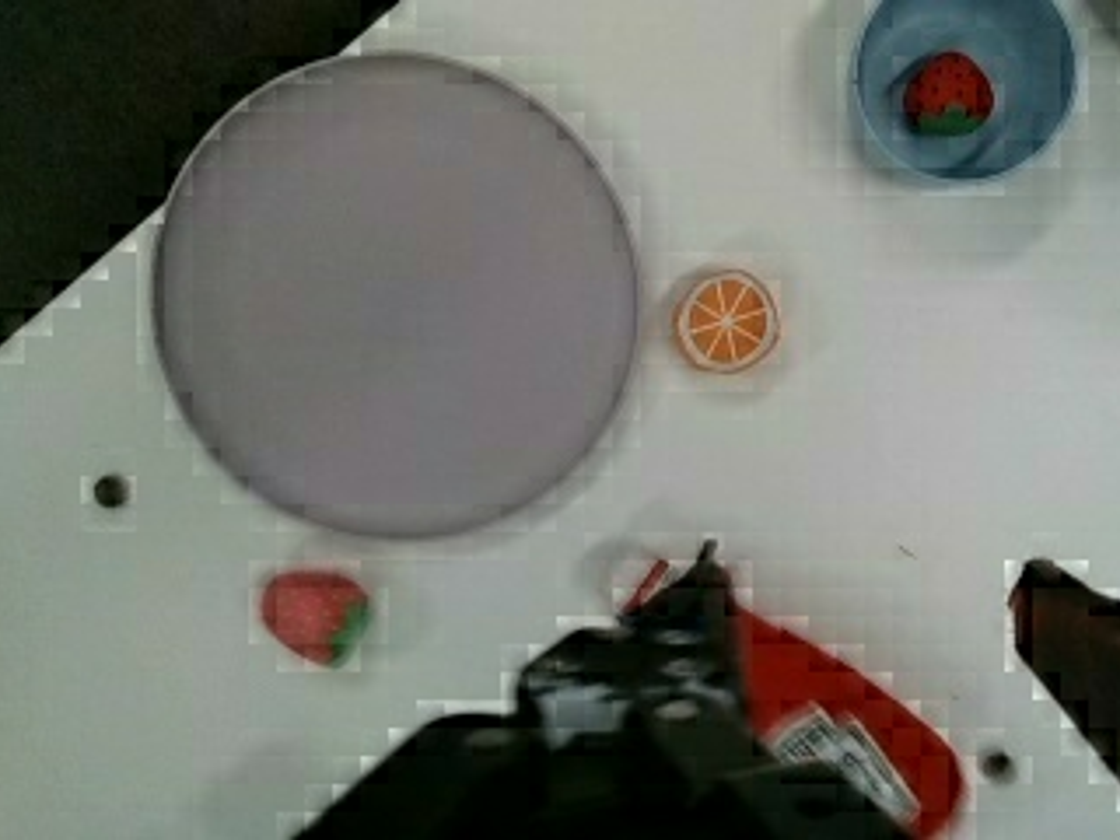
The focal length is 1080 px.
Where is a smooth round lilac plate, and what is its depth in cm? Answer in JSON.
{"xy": [393, 292], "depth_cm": 56.8}
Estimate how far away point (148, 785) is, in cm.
58.4
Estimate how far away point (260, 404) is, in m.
0.565
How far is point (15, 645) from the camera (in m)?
0.585
